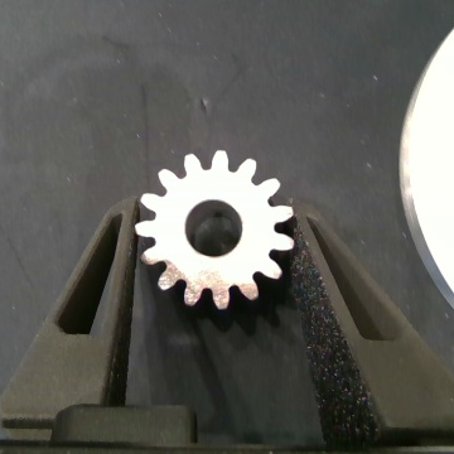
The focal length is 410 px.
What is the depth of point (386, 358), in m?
0.072
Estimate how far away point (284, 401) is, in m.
0.125
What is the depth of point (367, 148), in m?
0.130
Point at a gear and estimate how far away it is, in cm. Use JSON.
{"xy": [211, 227], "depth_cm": 12.9}
